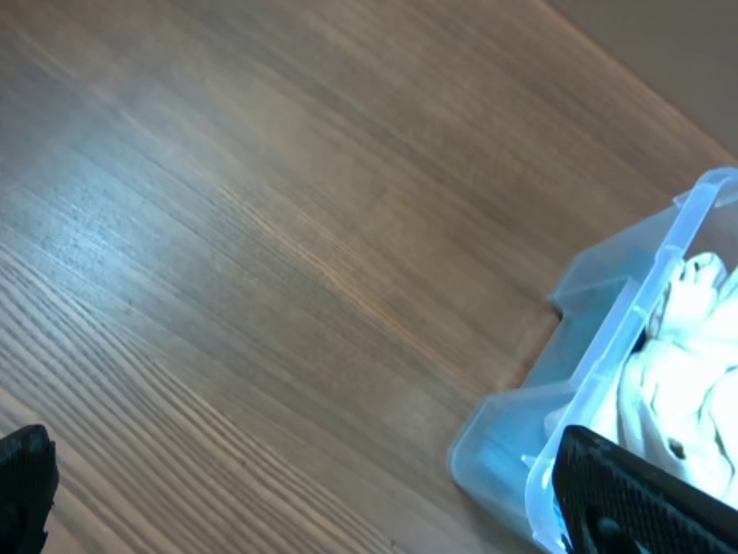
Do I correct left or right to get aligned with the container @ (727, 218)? right
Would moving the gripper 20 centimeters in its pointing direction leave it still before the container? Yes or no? yes
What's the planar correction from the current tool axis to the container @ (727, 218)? 28.7 centimeters right; 5.1 centimeters down
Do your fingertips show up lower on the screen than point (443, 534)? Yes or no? no
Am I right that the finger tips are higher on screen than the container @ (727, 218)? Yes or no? no
